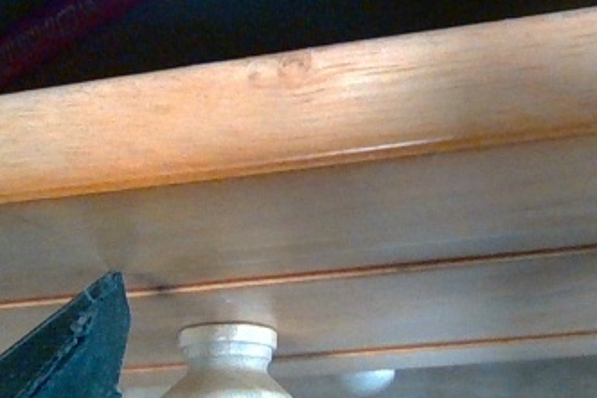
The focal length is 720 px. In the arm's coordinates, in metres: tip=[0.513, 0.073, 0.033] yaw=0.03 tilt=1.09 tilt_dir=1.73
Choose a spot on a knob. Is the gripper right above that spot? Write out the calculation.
Knob: pixel (225, 379)
Where the gripper would land: (404, 288)
Offset right in the picture ≈ -0.030 m
Offset up in the picture ≈ -0.008 m
Picture right, in the arm's axes = (cos(yaw), sin(yaw)) = (cos(0.03), sin(0.03)) = (1.000, 0.030)
Picture up, in the arm's axes = (-sin(yaw), cos(yaw)) = (-0.030, 1.000)
Move = offset right × picture right + offset up × picture up = -0.030 × (1.000, 0.030) + (-0.008) × (-0.030, 1.000) = (-0.030, -0.009) m
New position = tip + move = (0.513, 0.073) + (-0.030, -0.009) = (0.483, 0.064) m
Distance to move = √((-0.030)² + (-0.009)²) = 0.031 m
Lined up (within 0.02 m)? 0.031 ≥ 0.02, so no
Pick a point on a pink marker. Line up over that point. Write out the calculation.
Pink marker: pixel (44, 38)
Where the gripper would land: (404, 288)
Offset right in the picture ≈ -0.118 m
Offset up in the picture ≈ 0.106 m
Picture right, in the arm's axes = (cos(yaw), sin(yaw)) = (cos(0.03), sin(0.03)) = (1.000, 0.030)
Picture up, in the arm's axes = (-sin(yaw), cos(yaw)) = (-0.030, 1.000)
Move = offset right × picture right + offset up × picture up = -0.118 × (1.000, 0.030) + 0.106 × (-0.030, 1.000) = (-0.121, 0.102) m
New position = tip + move = (0.513, 0.073) + (-0.121, 0.102) = (0.392, 0.175) m
Distance to move = √((-0.121)² + 0.102²) = 0.158 m
Already lined up (within 0.02 m)? 0.158 ≥ 0.02, so no
